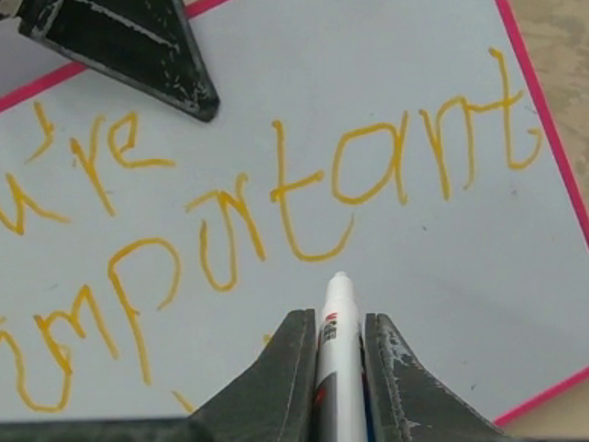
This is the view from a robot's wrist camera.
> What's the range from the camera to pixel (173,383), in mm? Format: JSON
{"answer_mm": 347}
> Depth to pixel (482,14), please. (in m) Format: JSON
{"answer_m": 0.317}
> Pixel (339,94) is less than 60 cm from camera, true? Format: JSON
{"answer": true}
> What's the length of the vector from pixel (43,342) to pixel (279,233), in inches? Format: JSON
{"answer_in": 5.0}
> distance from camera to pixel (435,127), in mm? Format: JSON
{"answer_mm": 329}
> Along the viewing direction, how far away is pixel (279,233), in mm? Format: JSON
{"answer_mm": 334}
